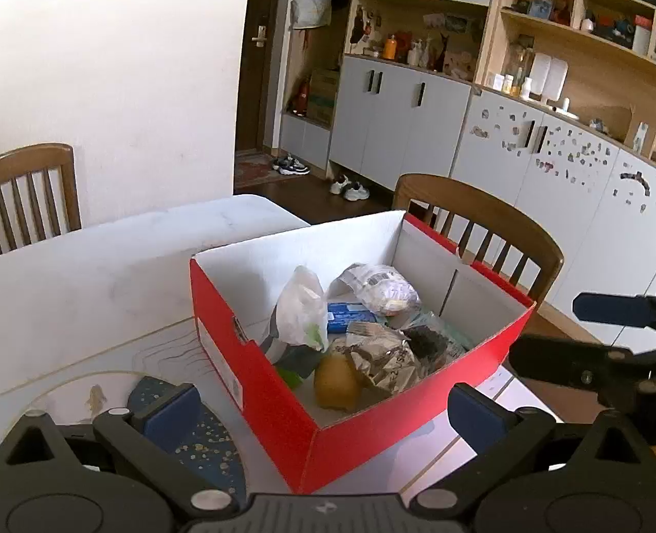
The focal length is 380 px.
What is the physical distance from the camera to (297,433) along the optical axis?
0.226m

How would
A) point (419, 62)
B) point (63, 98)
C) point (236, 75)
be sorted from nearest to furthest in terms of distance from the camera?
point (63, 98) → point (236, 75) → point (419, 62)

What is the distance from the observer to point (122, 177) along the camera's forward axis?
113.3 centimetres

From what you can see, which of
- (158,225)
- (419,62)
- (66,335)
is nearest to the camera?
(66,335)

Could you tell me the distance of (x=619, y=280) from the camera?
1.438m

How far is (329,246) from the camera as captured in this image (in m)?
0.441

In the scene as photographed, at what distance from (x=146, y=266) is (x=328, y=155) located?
7.940ft

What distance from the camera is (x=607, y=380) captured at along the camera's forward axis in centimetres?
10.8

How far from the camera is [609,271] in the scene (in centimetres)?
147.2

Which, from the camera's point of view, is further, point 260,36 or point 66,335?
point 260,36

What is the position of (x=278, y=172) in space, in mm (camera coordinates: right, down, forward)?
(-378, -727, 2890)

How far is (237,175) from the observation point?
2.757 metres

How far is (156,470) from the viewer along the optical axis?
63 millimetres

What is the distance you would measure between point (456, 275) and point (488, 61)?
182.3 cm

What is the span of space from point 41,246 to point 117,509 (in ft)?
2.034

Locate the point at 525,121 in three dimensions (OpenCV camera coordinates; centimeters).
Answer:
(96.6, -73.1, 161.9)

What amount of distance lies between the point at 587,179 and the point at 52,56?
2101mm

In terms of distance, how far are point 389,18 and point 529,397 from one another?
2.739 meters

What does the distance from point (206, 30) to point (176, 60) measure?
14.2cm

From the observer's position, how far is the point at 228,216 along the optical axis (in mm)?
642

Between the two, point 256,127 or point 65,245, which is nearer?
point 65,245

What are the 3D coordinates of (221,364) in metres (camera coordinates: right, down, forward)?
(-0.099, 0.090, 0.339)

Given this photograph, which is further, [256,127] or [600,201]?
[256,127]
